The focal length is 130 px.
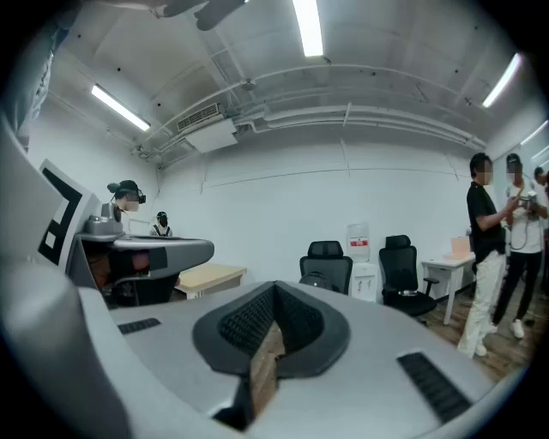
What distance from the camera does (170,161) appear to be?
245.9cm

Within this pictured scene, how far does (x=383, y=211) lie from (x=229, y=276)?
2.038 metres

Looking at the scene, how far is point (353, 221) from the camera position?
1478 millimetres

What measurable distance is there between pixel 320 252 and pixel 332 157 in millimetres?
1372

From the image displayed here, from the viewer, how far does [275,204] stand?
1.764 metres

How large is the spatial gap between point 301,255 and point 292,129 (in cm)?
200.6

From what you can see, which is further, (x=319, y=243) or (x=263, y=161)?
(x=263, y=161)

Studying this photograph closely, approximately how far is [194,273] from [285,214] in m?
1.301

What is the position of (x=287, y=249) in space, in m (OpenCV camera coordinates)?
(0.165, 0.386, 1.620)

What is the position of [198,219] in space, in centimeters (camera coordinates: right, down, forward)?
(-132.1, 0.3, 205.7)

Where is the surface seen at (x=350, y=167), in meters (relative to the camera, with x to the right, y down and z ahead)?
(1.059, -0.720, 1.598)

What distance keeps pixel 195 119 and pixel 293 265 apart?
248.9 cm

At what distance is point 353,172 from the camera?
157.5 centimetres

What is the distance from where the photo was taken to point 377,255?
1335 mm

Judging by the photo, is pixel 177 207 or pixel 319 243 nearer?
pixel 319 243

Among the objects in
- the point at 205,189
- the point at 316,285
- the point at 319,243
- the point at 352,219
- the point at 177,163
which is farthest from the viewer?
the point at 177,163

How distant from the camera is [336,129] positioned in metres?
1.749

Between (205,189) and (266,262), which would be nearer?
(266,262)

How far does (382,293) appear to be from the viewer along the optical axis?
1.160 metres

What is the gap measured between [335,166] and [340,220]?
2.527ft

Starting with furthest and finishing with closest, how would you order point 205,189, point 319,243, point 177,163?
point 177,163 → point 205,189 → point 319,243

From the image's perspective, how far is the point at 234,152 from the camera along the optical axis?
7.025ft

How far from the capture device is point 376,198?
1.445m
